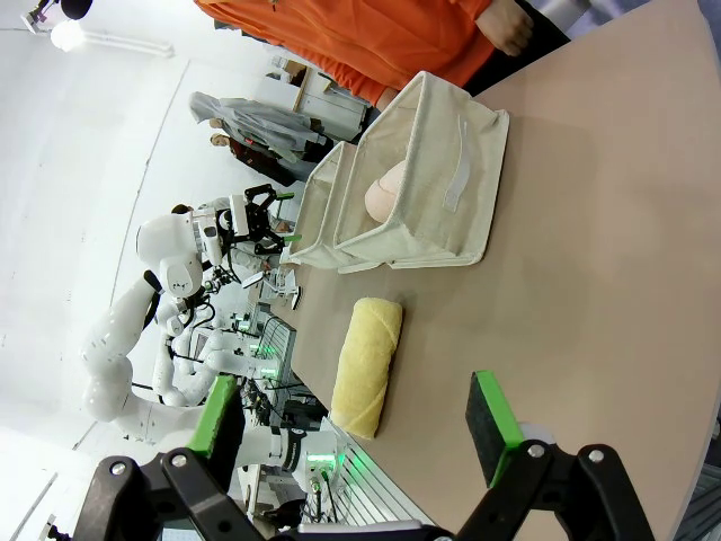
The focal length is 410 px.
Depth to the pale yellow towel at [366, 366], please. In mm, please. Roughly 606 mm
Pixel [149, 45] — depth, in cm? Roughly 418.8 cm
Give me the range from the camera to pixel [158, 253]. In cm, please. Roughly 76.1 cm
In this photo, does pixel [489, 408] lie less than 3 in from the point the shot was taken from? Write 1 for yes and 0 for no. 0
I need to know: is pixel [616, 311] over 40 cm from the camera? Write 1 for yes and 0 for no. 0
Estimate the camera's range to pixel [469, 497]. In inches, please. Roughly 15.3 in
